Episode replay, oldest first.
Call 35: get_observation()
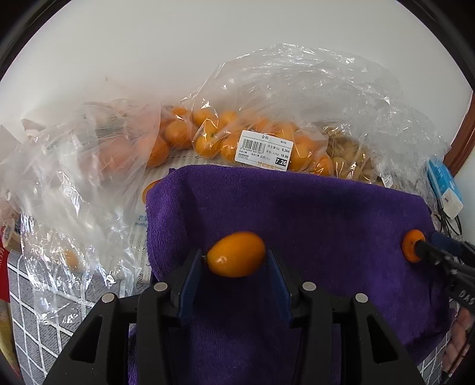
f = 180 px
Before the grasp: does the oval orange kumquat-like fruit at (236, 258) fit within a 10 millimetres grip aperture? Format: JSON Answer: {"value": false}
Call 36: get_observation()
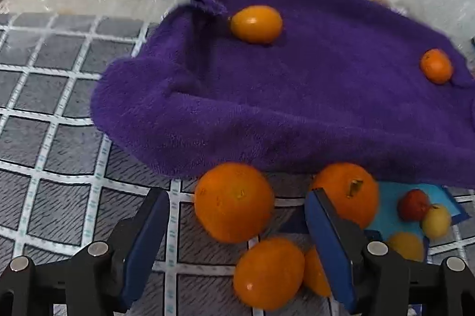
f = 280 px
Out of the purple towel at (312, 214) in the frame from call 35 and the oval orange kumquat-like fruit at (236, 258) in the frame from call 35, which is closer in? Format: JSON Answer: {"value": "oval orange kumquat-like fruit"}
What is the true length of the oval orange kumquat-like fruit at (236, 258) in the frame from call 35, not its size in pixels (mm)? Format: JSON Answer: {"value_mm": 38}
